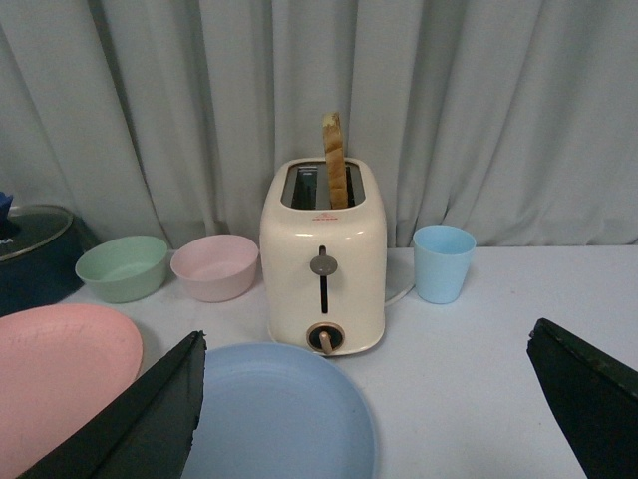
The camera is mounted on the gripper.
### Can you tell how far point x=269, y=442 is from the camera in inches?
13.7

### I want to know how far point x=269, y=442 is from point x=187, y=150. (in inches)
14.3

### Of the two, point x=297, y=200 and point x=206, y=126, which is closest to the camera?
point x=297, y=200

